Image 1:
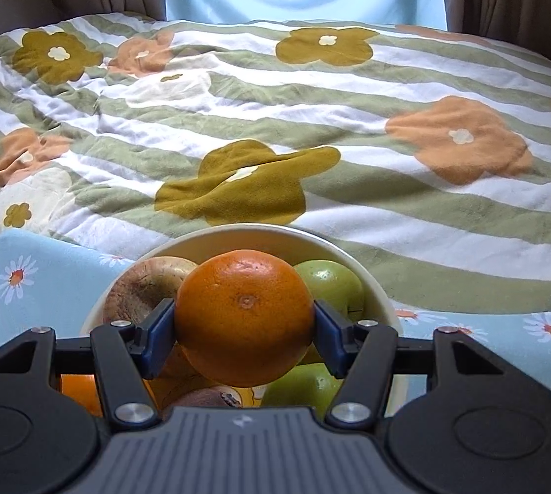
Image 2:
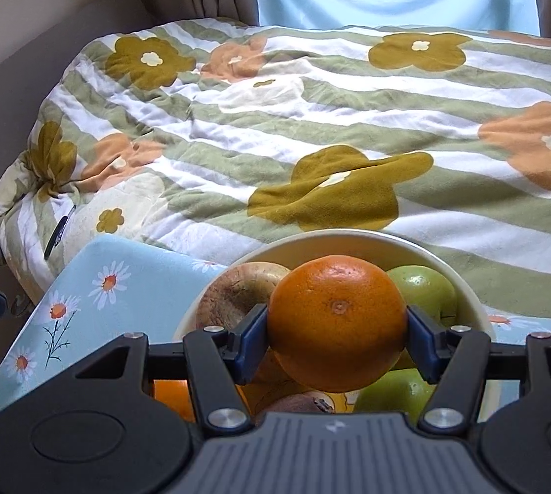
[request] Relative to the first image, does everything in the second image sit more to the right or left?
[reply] Right
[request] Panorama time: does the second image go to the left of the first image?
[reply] Yes
